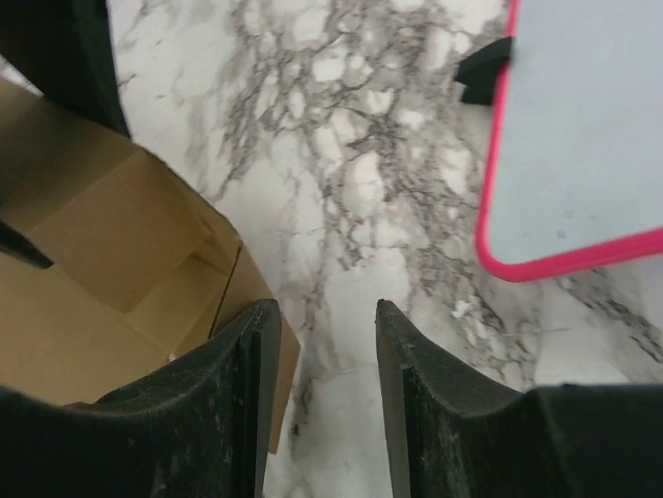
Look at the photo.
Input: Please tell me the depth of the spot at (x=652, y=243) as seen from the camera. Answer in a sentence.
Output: The range from the camera to the spot at (x=652, y=243) is 11.6cm.
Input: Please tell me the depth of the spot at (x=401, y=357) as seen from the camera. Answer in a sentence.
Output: The range from the camera to the spot at (x=401, y=357) is 9.2cm.
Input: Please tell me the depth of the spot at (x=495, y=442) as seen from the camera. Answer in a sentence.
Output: The range from the camera to the spot at (x=495, y=442) is 4.1cm.
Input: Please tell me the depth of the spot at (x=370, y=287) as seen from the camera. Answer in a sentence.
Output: The range from the camera to the spot at (x=370, y=287) is 21.5cm.
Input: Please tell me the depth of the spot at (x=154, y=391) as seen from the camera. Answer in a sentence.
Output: The range from the camera to the spot at (x=154, y=391) is 7.5cm.
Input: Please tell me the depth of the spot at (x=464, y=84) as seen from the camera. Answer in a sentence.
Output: The range from the camera to the spot at (x=464, y=84) is 25.1cm.
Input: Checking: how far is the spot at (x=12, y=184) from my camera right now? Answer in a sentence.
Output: The distance from the camera to the spot at (x=12, y=184) is 15.4cm.
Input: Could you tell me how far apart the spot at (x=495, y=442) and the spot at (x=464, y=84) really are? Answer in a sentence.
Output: The distance from the spot at (x=495, y=442) to the spot at (x=464, y=84) is 24.5cm.
